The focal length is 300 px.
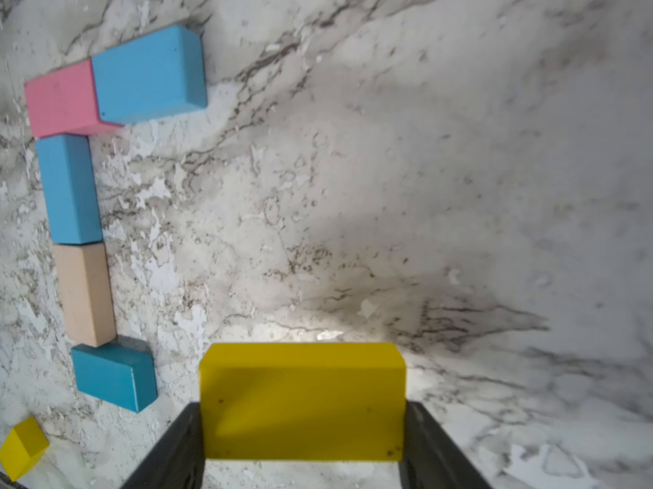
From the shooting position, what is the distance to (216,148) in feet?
0.458

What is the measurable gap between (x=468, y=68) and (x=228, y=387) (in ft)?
0.393

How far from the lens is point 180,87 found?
12.4cm

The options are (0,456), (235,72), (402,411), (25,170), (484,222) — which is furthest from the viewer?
(0,456)

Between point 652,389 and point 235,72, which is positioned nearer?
point 652,389

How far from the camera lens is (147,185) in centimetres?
15.7

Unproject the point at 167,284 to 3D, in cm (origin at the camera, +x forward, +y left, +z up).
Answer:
(16.3, 9.1, -2.1)

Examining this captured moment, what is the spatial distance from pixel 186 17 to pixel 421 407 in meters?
0.174

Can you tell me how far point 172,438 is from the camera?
7.3 centimetres

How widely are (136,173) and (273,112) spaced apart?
3.54 inches

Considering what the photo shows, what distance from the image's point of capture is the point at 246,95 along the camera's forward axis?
13.1 centimetres

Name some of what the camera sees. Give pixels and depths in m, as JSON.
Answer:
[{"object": "yellow block", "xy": [301, 380], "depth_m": 0.084}, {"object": "pink block", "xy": [61, 98], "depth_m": 0.148}, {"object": "light blue block", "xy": [149, 74], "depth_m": 0.128}, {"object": "teal block", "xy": [114, 375], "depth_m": 0.168}, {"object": "tan block", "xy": [83, 294], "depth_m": 0.168}]

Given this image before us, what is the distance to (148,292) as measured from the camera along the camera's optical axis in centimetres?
16.9

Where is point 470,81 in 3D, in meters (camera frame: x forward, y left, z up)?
(0.106, -0.046, 0.050)

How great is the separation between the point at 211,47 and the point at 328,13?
5.5 centimetres

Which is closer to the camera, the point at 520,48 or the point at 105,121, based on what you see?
the point at 520,48

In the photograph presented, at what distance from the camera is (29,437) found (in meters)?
0.233

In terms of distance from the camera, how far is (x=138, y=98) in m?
0.132
